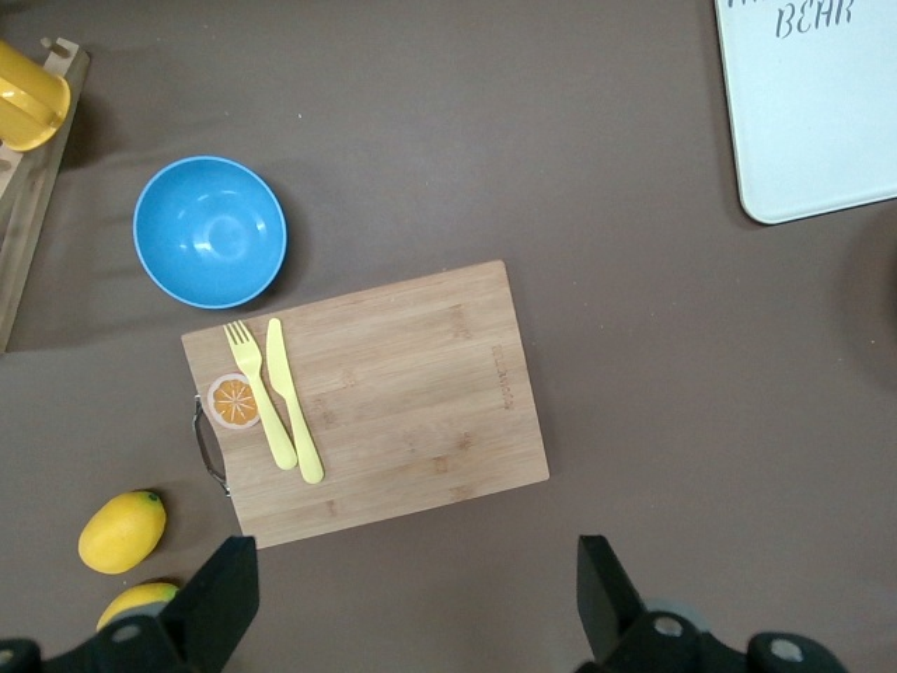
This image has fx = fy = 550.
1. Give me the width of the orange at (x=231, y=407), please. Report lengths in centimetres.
4.9 centimetres
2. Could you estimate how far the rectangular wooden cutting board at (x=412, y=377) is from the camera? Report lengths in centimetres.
55.6 centimetres
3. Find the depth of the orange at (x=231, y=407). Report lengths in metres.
0.546 metres
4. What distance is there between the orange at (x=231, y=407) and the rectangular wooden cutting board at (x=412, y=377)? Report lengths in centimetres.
18.4 centimetres
